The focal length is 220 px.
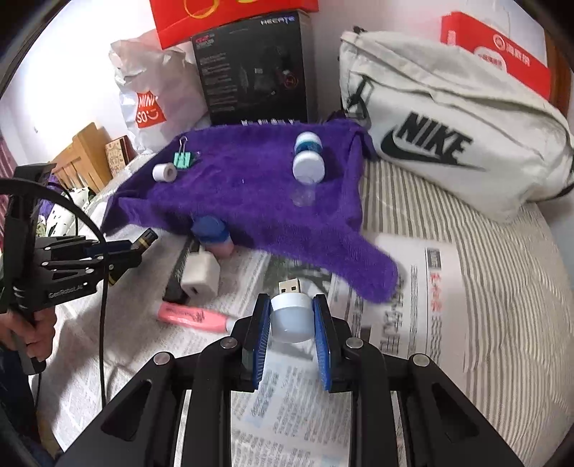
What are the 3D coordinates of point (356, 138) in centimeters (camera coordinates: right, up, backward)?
(8.3, 14.0, -25.5)

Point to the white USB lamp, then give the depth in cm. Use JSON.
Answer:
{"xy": [291, 316], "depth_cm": 10.8}

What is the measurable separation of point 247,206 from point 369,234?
13.1 cm

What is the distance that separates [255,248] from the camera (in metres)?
0.199

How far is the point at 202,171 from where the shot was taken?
0.300 m

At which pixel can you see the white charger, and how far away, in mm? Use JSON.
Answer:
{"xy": [201, 275], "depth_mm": 158}

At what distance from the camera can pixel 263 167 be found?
0.285 meters

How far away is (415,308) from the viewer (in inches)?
5.74

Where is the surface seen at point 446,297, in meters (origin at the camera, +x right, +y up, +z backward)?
(0.124, -0.042, -0.144)

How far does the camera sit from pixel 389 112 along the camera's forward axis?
21.5cm

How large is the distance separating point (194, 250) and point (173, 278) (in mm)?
33

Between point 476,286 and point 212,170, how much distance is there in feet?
1.179

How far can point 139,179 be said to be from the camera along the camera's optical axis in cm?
28.0

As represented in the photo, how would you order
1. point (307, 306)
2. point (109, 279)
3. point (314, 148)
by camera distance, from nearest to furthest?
1. point (307, 306)
2. point (109, 279)
3. point (314, 148)

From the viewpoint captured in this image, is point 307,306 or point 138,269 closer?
point 307,306

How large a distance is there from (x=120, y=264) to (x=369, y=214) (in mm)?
256

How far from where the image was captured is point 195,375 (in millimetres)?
60

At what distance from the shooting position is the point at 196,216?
0.193 m
